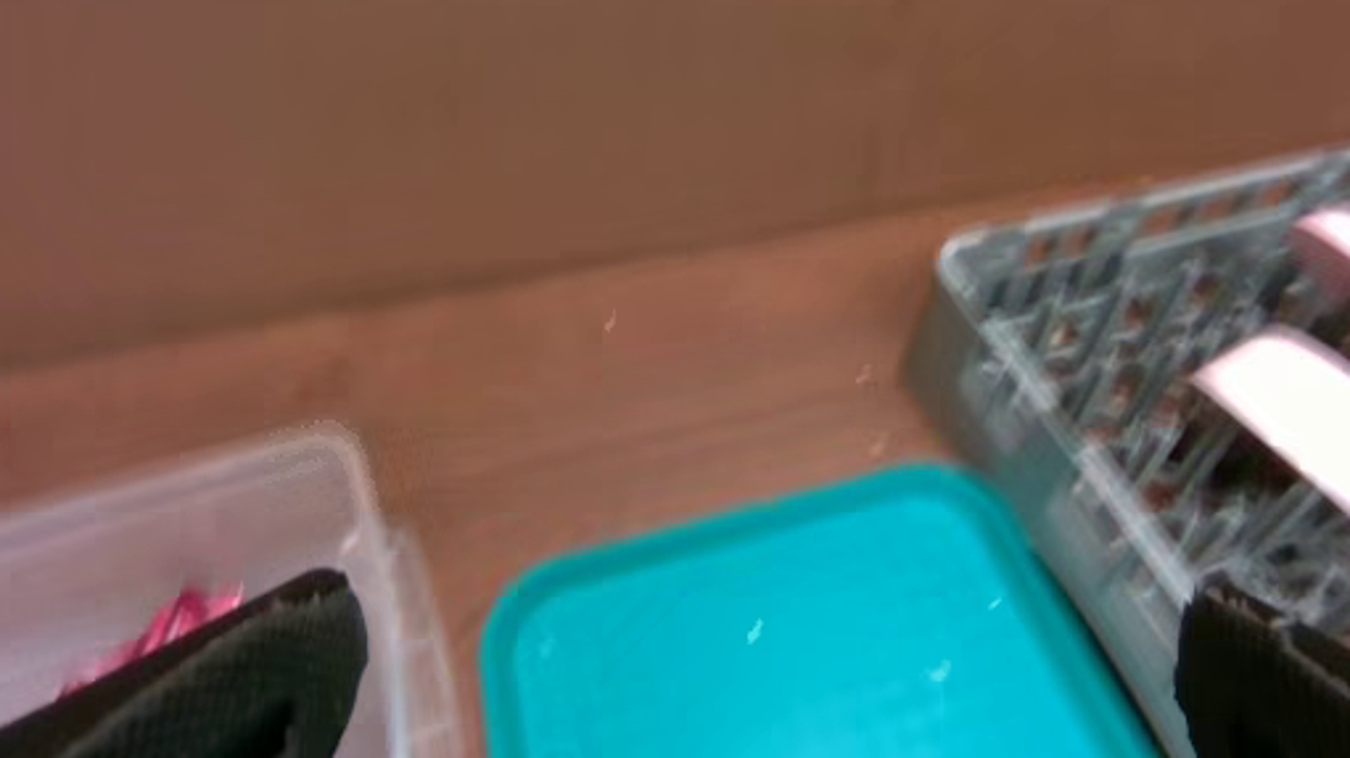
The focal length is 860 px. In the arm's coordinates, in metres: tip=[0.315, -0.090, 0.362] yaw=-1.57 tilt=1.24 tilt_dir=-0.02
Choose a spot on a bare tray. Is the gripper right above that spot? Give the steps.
Bare tray: pixel (772, 603)
Where the gripper would land: below the picture
Offset right in the picture ≈ 0.025 m
Offset up in the picture ≈ 0.177 m
Picture right, in the arm's axes = (cos(yaw), sin(yaw)) = (cos(-1.57), sin(-1.57)) = (0.001, -1.000)
Picture up, in the arm's axes = (-sin(yaw), cos(yaw)) = (1.000, 0.001)
Move = offset right × picture right + offset up × picture up = 0.025 × (0.001, -1.000) + 0.177 × (1.000, 0.001) = (0.177, -0.025) m
Target = tip + move = (0.315, -0.090) + (0.177, -0.025) = (0.492, -0.115) m
Length of the move = √(0.177² + (-0.025)²) = 0.179 m
Lined up (within 0.02 m)? 0.179 ≥ 0.02, so no
